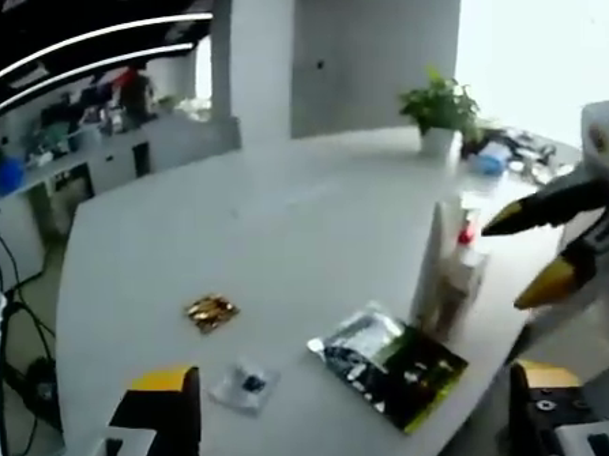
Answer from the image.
the small white sachet @ x=247, y=387 depth (m) = 0.28
the white tube @ x=438, y=267 camera range (m) = 0.27
closer to camera (the white table @ x=290, y=210 vs the dark green packet @ x=388, y=362) = dark green packet
viewer distance to the potted plant @ x=438, y=108 (m) = 0.97
measured distance the dark green packet @ x=388, y=362 to the small white sachet @ x=247, y=387 (m) = 0.16
proximity winner the gold sachet @ x=210, y=311 vs the surface at x=459, y=192 = gold sachet @ x=210, y=311
the surface at x=337, y=8 or the surface at x=303, y=360 in front = surface at x=303, y=360
